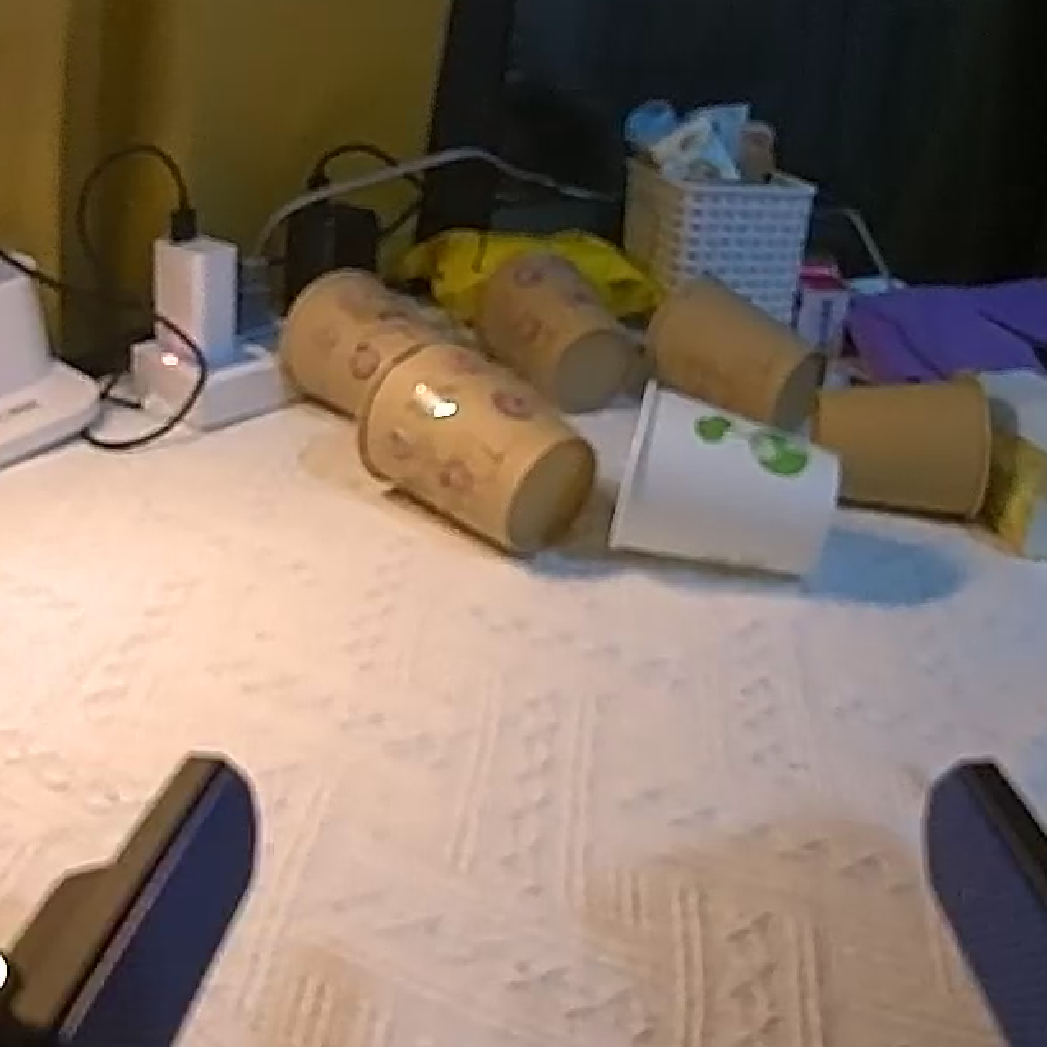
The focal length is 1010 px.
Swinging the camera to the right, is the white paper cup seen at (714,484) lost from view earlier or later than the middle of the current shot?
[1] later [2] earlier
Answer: [1]
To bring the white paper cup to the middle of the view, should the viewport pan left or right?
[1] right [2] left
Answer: [1]
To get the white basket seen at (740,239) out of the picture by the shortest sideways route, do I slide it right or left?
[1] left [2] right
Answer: [2]
